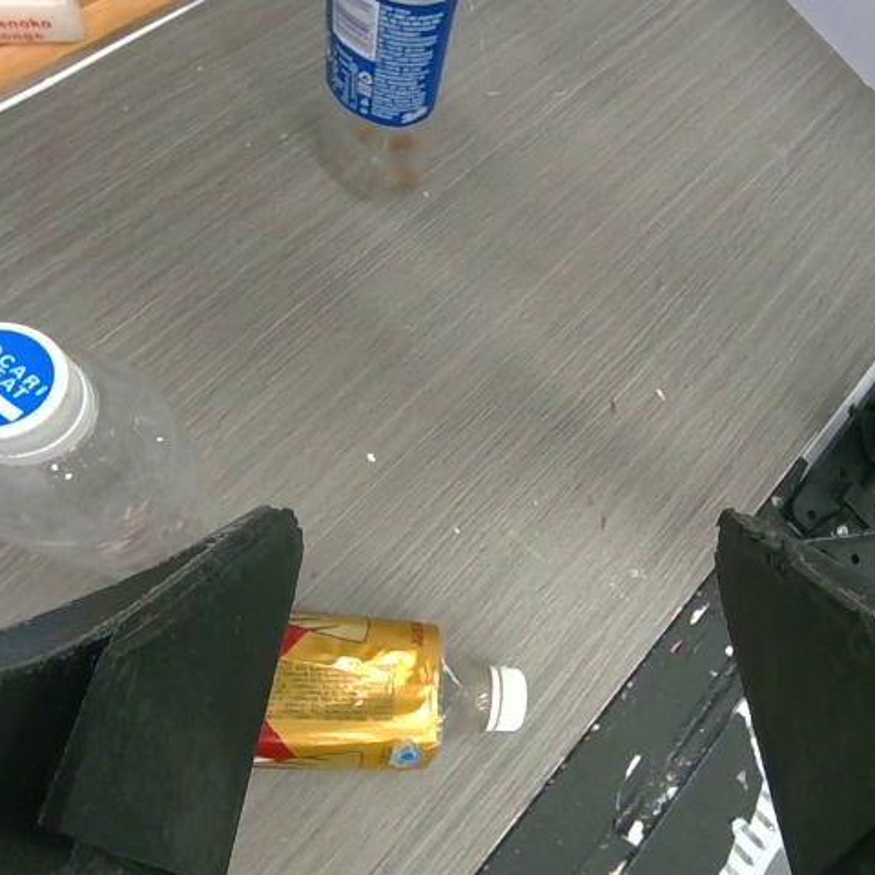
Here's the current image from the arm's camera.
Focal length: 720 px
**Leave the leftmost of the two items and take the other. Which one gets taken, the bottle at (385, 44) or the white cap at (17, 400)?**
The bottle

**Switching this landscape shot to portrait by rotating it 90 degrees to the right, is the white cap at (17, 400) below or above the bottle at (385, 44)?**
Above

**Does the white cap at (17, 400) fall short of being as far from the camera as the bottle at (385, 44)?**
Yes

**Which of the white cap at (17, 400) or the bottle at (385, 44) sits with a smaller gap to the image's upper border?**
The bottle

